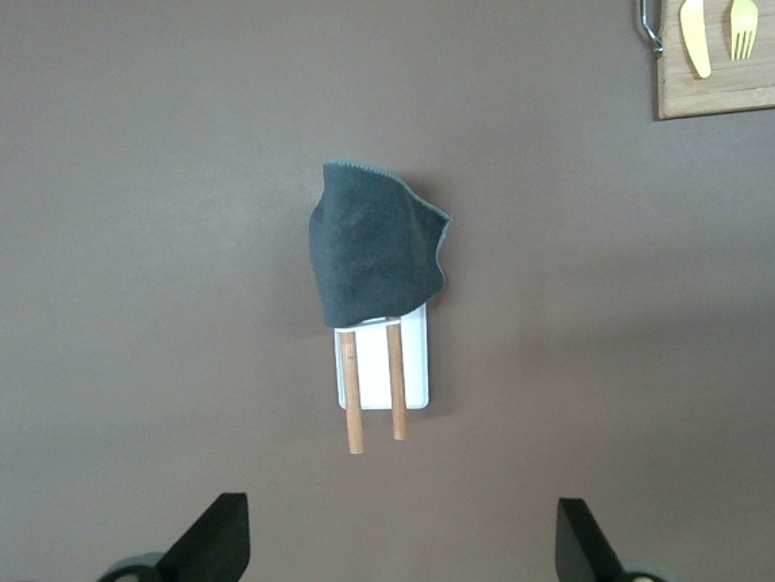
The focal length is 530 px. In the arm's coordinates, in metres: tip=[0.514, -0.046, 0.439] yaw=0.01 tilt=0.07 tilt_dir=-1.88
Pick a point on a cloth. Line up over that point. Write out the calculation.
Cloth: at (376, 245)
Where the gripper would land: (436, 323)
Gap right in the picture ≈ -0.050 m
Gap up in the picture ≈ 0.090 m
Picture right, in the arm's axes = (cos(yaw), sin(yaw)) = (cos(0.01), sin(0.01)) = (1.000, 0.010)
Picture up, in the arm's axes = (-sin(yaw), cos(yaw)) = (-0.010, 1.000)
Move = gap right × picture right + gap up × picture up = -0.050 × (1.000, 0.010) + 0.090 × (-0.010, 1.000) = (-0.051, 0.089) m
Target = tip + move = (0.514, -0.046) + (-0.051, 0.089) = (0.463, 0.043) m
Length of the move = √((-0.051)² + 0.089²) = 0.103 m
Lined up before moving (within 0.02 m)? 0.103 ≥ 0.02, so no
